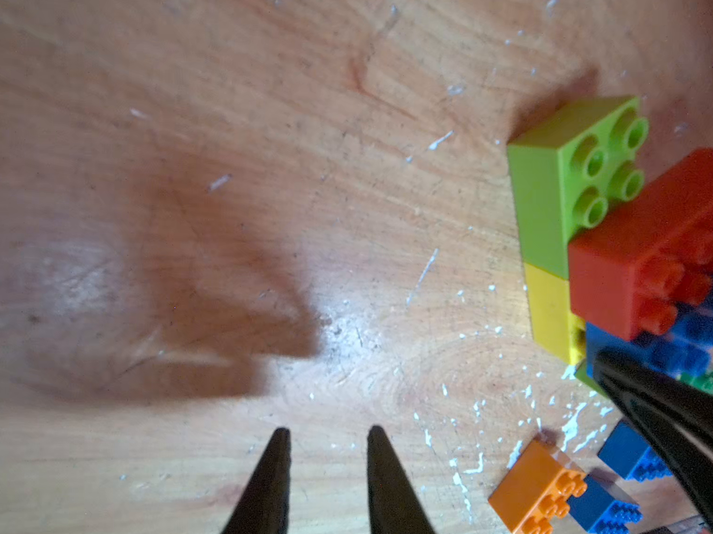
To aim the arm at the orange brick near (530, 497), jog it 4.6 inches to the right and 4.1 inches down.
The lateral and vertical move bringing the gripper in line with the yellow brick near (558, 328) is 4.0 inches to the right and 0.2 inches up.
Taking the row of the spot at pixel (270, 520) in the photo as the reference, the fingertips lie above it.
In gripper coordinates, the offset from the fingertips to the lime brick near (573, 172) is 3.0 inches to the right, 2.7 inches up and 1.5 inches forward.
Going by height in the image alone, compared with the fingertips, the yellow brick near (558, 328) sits higher.
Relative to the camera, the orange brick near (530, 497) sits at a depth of 7.1 inches.
